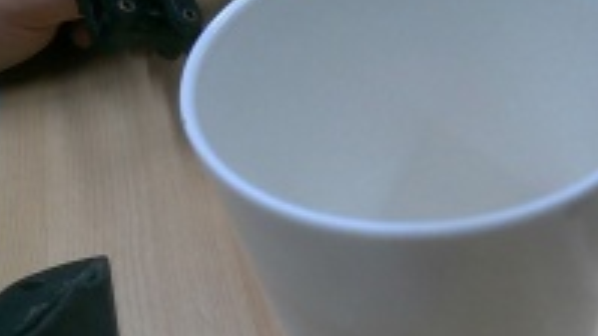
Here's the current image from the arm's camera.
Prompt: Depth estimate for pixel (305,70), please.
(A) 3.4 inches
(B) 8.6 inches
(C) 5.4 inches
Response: C

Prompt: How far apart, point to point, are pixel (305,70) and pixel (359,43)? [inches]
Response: 0.5 inches

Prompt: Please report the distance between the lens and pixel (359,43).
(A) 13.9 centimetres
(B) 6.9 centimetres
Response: A

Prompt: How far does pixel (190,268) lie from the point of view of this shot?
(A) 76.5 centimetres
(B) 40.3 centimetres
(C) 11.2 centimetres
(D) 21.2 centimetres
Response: D

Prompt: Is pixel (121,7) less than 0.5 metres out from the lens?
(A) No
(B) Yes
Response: B

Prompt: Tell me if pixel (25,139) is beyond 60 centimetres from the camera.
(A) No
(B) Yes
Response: A

